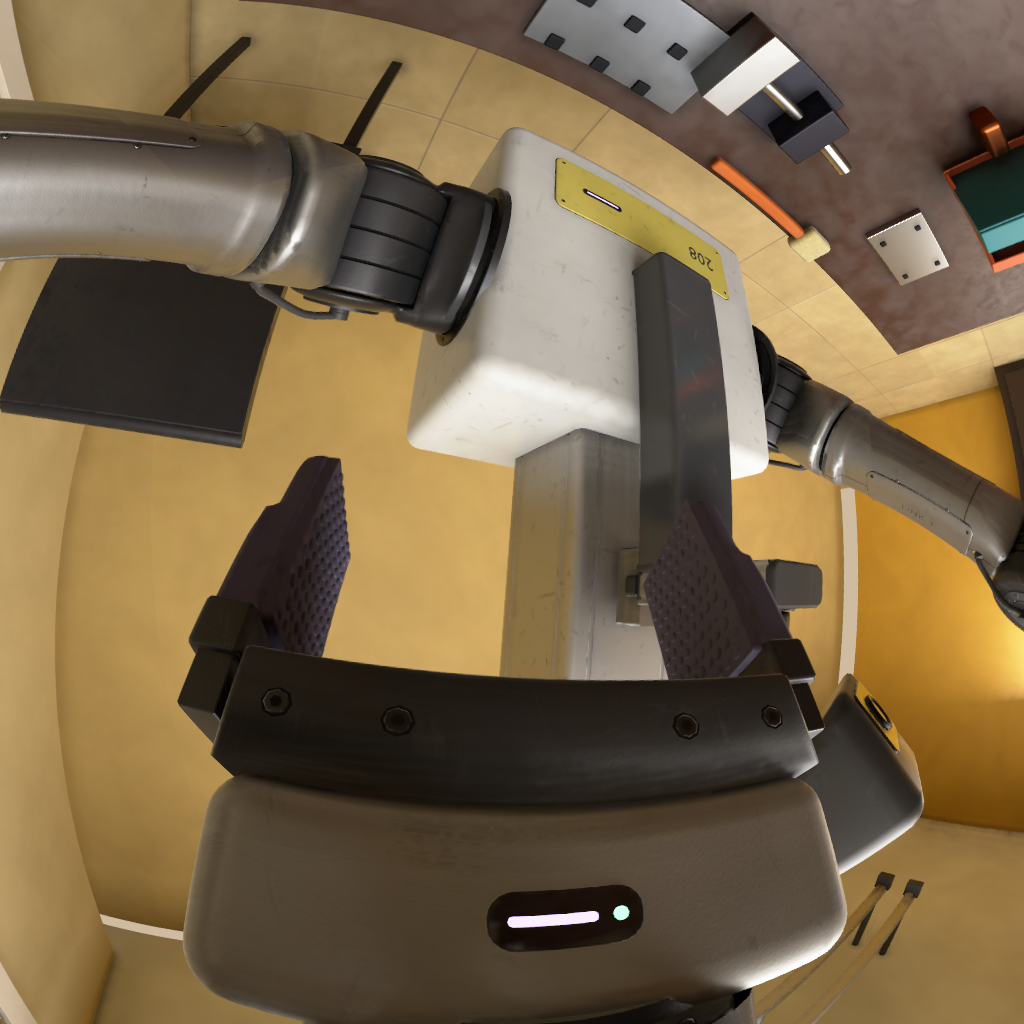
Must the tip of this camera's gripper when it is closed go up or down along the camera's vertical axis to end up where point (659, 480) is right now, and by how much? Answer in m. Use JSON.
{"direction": "up", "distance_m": 0.025}

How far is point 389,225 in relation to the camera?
9.54 inches

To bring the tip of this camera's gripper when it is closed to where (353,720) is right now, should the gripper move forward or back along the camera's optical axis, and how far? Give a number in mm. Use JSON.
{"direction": "back", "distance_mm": 75}

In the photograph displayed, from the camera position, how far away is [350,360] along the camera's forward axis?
1449 mm

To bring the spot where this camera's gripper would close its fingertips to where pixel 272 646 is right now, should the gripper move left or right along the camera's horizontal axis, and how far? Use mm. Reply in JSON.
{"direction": "left", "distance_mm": 47}

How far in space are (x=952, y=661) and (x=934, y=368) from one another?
5.712 ft

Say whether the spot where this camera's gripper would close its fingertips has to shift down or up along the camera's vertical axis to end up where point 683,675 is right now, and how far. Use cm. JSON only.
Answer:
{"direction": "down", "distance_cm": 3.9}

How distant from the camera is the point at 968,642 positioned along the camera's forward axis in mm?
1693

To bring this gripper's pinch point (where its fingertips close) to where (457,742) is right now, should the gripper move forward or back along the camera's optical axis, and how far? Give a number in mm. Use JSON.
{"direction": "back", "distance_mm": 75}

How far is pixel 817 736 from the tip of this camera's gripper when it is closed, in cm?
17.0

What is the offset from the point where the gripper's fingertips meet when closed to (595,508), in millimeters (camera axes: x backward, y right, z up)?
(-190, 59, 8)

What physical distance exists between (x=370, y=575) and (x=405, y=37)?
157.2 centimetres

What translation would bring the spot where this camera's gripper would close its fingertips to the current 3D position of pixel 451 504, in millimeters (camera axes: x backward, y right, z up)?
(-1417, -204, 30)

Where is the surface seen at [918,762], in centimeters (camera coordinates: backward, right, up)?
(-177.4, 256.3, -157.9)

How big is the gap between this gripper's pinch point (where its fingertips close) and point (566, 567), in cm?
19.2

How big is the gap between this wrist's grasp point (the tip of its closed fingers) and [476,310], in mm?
195

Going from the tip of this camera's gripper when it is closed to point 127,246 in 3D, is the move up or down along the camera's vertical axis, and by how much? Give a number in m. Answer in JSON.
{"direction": "up", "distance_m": 0.119}

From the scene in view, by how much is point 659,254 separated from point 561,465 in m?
0.182

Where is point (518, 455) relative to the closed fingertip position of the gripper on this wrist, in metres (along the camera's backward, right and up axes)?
(-0.273, 0.006, 0.055)

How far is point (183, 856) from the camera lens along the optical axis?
37.07 inches
